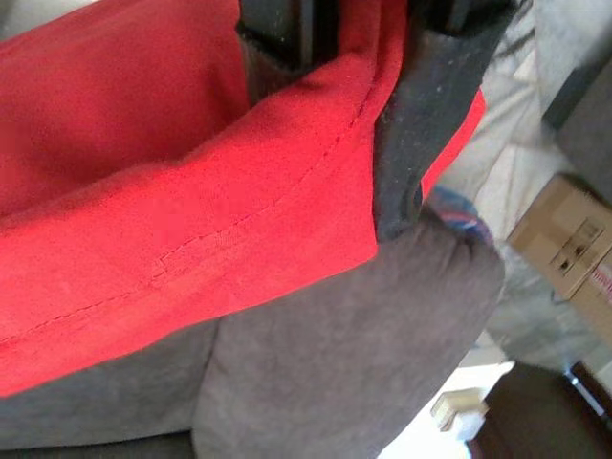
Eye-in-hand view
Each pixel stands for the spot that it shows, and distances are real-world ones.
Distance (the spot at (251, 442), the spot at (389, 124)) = 54.4 centimeters
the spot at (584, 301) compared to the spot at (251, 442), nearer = the spot at (251, 442)
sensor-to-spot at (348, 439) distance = 45.4 centimeters
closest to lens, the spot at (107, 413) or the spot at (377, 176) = the spot at (377, 176)
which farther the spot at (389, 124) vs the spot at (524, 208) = the spot at (524, 208)
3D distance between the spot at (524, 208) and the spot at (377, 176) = 118.3 centimeters
